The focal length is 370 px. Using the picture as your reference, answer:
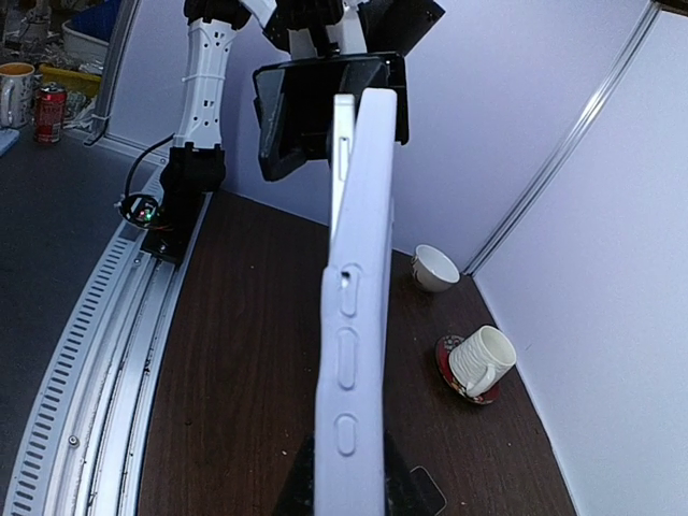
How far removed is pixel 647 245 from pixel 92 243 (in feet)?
3.211

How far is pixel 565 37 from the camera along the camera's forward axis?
62.5cm

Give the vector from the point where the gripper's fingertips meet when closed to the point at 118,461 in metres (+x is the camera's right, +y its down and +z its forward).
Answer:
(-0.228, 0.148, 0.178)

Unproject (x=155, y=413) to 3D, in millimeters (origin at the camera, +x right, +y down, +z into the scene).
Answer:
(-209, 171, 331)

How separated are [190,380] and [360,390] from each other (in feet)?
1.295

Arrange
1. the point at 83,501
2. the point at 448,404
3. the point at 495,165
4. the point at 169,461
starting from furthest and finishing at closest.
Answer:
the point at 495,165, the point at 448,404, the point at 169,461, the point at 83,501

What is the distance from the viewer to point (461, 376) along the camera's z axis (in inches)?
23.15

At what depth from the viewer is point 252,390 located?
41.8 centimetres

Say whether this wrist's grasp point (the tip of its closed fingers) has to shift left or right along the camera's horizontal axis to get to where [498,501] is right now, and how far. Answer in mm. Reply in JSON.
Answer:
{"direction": "right", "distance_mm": 227}

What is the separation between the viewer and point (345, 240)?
7.8cm

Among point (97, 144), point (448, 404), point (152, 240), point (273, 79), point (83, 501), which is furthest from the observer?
point (97, 144)

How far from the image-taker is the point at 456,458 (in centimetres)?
47.7

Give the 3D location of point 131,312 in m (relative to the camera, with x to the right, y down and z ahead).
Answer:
(-0.276, 0.072, 0.404)

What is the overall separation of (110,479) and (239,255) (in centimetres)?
40.5

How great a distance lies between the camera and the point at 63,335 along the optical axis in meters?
0.326

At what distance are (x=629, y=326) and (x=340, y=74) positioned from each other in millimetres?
697

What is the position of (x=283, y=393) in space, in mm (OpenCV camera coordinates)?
(-83, 176, 437)

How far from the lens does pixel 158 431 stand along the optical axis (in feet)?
1.043

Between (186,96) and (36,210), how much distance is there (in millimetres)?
297

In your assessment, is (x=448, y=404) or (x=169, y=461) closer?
(x=169, y=461)

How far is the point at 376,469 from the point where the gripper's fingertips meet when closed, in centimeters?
4.3

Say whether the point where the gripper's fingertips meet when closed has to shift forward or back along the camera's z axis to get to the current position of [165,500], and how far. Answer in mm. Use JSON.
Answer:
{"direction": "forward", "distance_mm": 175}

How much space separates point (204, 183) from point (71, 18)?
697 mm

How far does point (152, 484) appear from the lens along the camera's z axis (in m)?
0.273

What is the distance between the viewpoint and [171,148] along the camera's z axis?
478 millimetres

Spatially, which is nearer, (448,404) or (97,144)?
(448,404)
